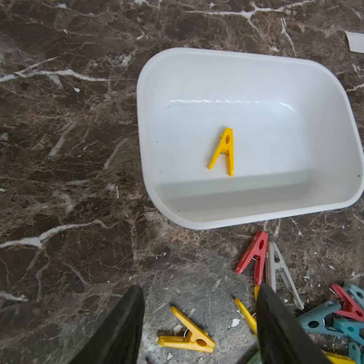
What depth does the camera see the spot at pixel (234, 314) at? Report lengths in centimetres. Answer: 22
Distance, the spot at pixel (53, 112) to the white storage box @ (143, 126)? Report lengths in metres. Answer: 0.12
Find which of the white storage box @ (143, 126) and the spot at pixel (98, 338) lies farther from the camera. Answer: white storage box @ (143, 126)
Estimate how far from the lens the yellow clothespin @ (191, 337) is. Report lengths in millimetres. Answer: 198
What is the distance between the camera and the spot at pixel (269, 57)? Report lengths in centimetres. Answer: 22
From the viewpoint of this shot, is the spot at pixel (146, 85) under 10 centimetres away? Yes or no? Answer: No.
